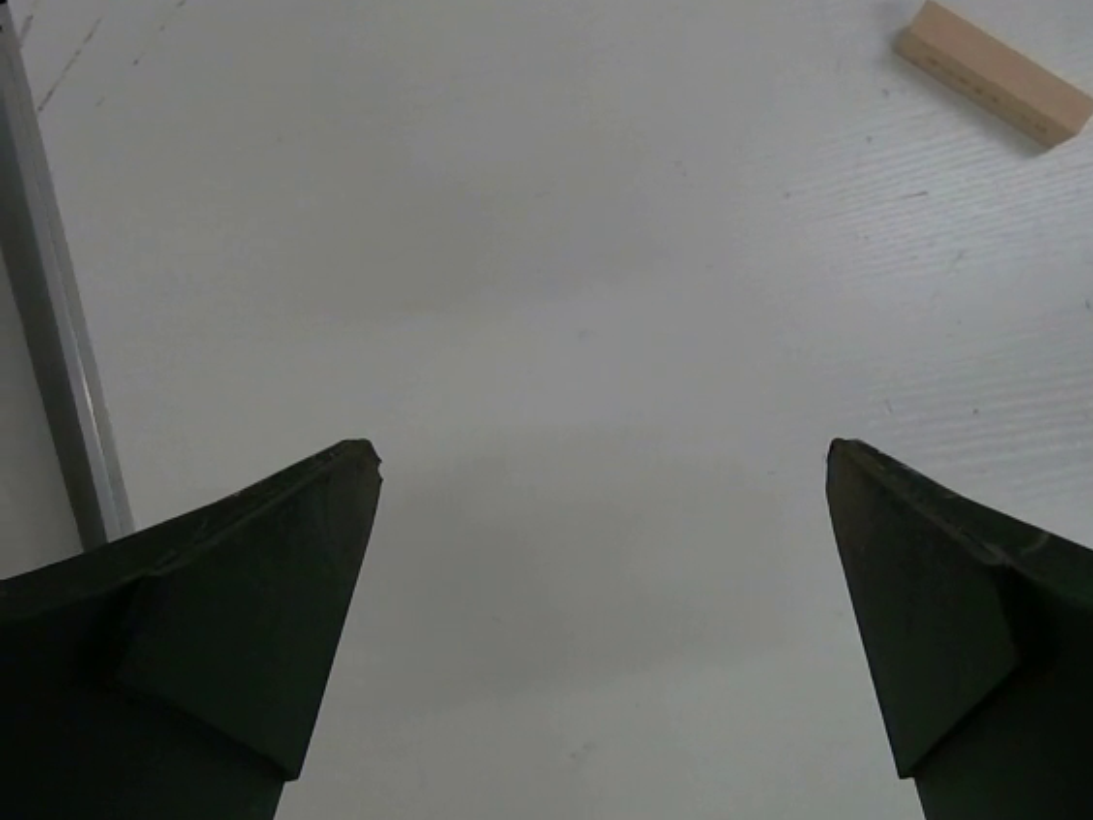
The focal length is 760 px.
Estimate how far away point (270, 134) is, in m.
0.354
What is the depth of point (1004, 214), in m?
0.307
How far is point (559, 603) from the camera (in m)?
0.345
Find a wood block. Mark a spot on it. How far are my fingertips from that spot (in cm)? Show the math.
Where the fingertips would meet: pixel (595, 456), depth ≈ 14.9 cm
Wood block: pixel (940, 41), depth ≈ 28.6 cm
Ahead = object depth - fingertip depth = 28.6 - 14.9 = 13.7 cm
Right of the fingertips ≈ 12.6 cm
Down from the fingertips ≈ -14.2 cm
Total distance = √(ahead² + right² + down²) = √(13.7² + 12.6² + (-14.2)²) = 23.4 cm
